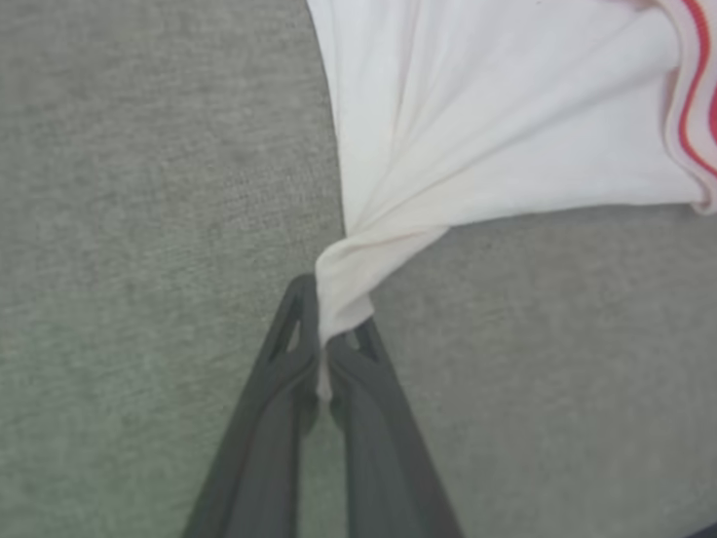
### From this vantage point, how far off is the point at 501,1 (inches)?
It's roughly 5.2in from the lens.

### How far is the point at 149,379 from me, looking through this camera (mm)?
Looks like 107mm.

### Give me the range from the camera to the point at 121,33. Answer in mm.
About 121mm from the camera.

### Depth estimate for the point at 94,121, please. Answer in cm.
Estimated at 11.6cm.

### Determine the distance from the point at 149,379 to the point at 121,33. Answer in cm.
That's roughly 9.0cm.

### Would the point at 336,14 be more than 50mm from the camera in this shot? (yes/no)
Yes.

